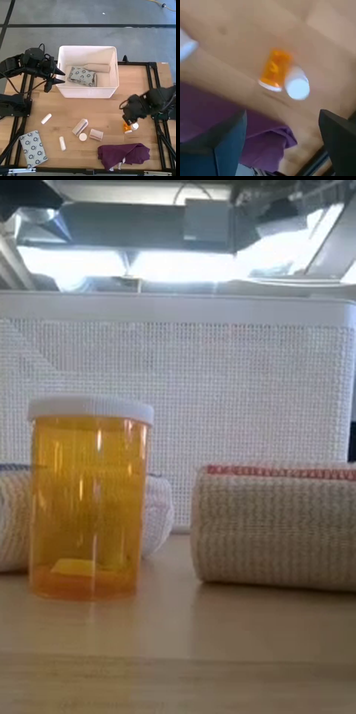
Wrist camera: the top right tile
distance from fingertips to the white cap near (x=297, y=89) in cm? Roughly is fine. Answer in JSON.
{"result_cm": 13}
